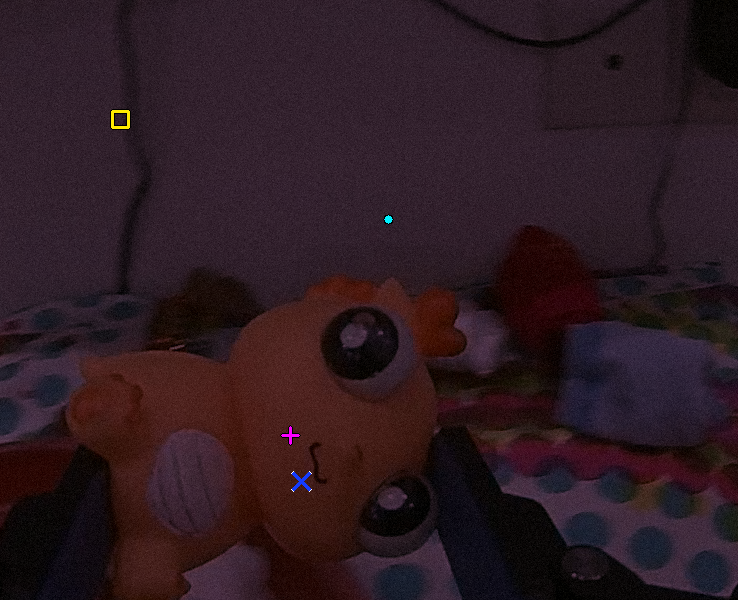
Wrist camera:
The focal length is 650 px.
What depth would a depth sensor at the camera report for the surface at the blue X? Approximately 10.2 cm
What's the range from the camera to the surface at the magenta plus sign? Approximately 10.1 cm
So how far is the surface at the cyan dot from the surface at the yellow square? Approximately 18.2 cm
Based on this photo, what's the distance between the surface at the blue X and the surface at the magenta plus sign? Approximately 0.8 cm
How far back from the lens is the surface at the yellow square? Approximately 36.3 cm
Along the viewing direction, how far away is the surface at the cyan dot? Approximately 41.7 cm
